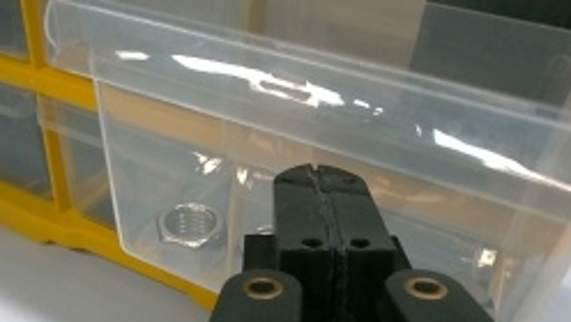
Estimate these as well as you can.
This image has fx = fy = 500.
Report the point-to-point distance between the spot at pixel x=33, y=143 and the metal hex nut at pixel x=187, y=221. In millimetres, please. ~206 mm.
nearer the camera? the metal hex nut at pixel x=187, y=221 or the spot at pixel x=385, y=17 The metal hex nut at pixel x=187, y=221.
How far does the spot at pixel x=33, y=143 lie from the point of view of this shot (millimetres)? ~298 mm.
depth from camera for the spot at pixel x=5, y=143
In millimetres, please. ~310 mm.
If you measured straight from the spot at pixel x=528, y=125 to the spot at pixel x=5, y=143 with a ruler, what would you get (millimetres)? ~315 mm.
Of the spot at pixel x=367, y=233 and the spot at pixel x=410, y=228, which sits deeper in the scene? The spot at pixel x=410, y=228.
